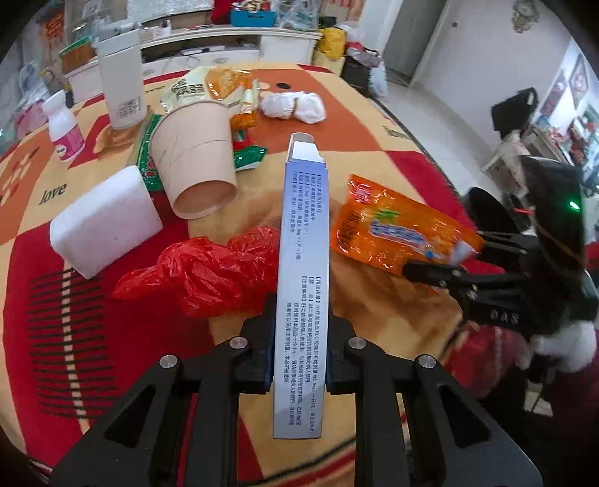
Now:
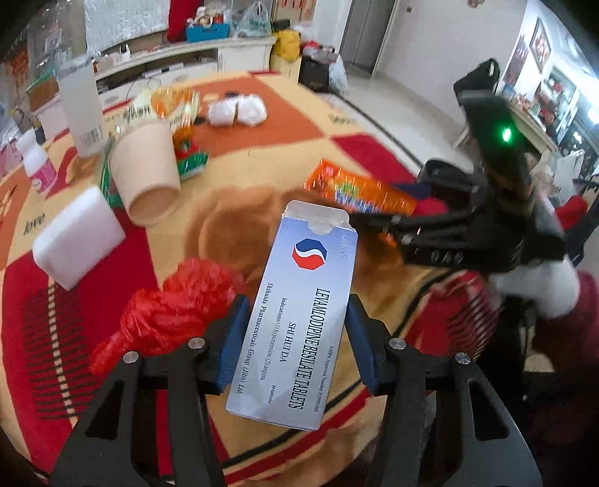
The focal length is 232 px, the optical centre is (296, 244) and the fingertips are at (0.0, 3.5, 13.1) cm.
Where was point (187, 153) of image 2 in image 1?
[242, 144]
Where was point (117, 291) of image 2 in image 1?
[149, 288]
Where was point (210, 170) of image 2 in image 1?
[266, 167]
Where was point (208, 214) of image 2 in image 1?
[262, 217]
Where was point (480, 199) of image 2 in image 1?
[530, 263]
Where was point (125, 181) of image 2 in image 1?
[172, 167]
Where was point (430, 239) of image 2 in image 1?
[490, 298]
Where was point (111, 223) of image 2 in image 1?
[147, 211]
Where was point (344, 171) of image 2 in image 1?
[399, 192]
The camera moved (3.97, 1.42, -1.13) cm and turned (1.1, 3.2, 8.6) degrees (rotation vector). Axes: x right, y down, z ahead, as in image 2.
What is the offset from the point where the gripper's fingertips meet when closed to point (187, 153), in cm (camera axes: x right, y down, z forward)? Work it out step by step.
Match in image 1: (242, 144)
Lens distortion: too large to triangulate
Estimated depth ≈ 21.8 cm
Right of the camera ≈ -11.9 cm
Down from the camera ≈ -10.0 cm
Offset = (right, down, depth) − fingertips = (-11.9, -10.0, 21.8) − (0.0, 3.5, 13.1) = (-11.9, -13.5, 8.7) cm
If I closed now, would that point be between the fingertips? no
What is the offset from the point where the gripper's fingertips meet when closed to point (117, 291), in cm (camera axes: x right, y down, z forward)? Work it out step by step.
Match in image 1: (149, 288)
Lens distortion: significant, but it mostly cancels in the depth
Corrected for the turn = (149, 288) rotated by (-1.1, -3.2, -8.6) degrees = (138, 318)
Disparity in y = 318 − 291 = 27 px
Pixels from centre = 318 − 244 = 74 px
Depth = (focal length × move down − pixels from centre × move ahead) / disparity = (232 × 1.42 − 74 × (-1.13)) / 27 = (329.44 − (-83.62)) / 27 = 413.06 / 27 = 15.3 cm
Right of the camera ≈ -15.5 cm
Down from the camera ≈ 4.0 cm
Offset = (right, down, depth) − fingertips = (-15.5, 4.0, 15.3) − (0.0, 3.5, 13.1) = (-15.5, 0.5, 2.2) cm
If I closed now, would that point be between the fingertips? no
